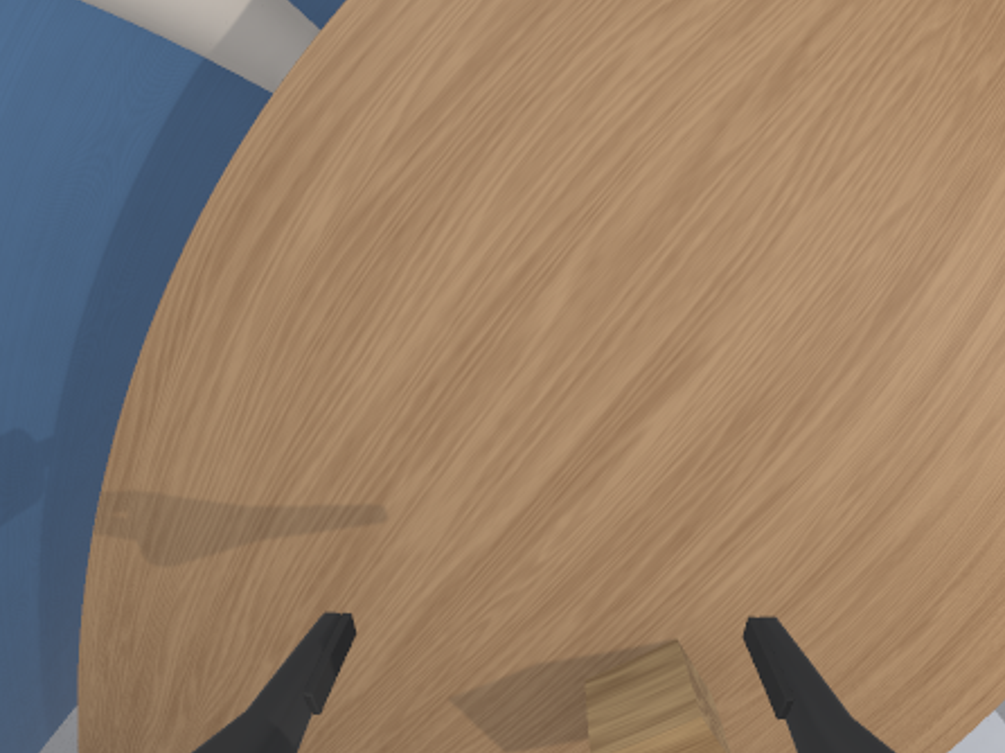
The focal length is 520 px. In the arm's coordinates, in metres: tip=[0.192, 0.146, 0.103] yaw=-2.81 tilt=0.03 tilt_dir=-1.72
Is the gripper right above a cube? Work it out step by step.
Cube: at (654, 724)
Going straight down, the gripper lands at: (548, 487)
Gap right in the image: about 0.045 m
Gap up in the image: about -0.093 m
Image right, in the arm's axes = (cos(yaw), sin(yaw)) = (cos(-2.81), sin(-2.81)) = (-0.946, -0.326)
Image up, in the arm's axes = (-sin(yaw), cos(yaw)) = (0.326, -0.946)
Move = gap right * image right + gap up * image up = 0.045 * (-0.946, -0.326) + (-0.093) * (0.326, -0.946) = (-0.073, 0.073) m
New position = tip + move = (0.192, 0.146) + (-0.073, 0.073) = (0.119, 0.219) m
Distance to move = sqrt((-0.073)^2 + 0.073^2) = 0.103 m
Lined up (within 0.02 m)? 0.103 >= 0.02, so no
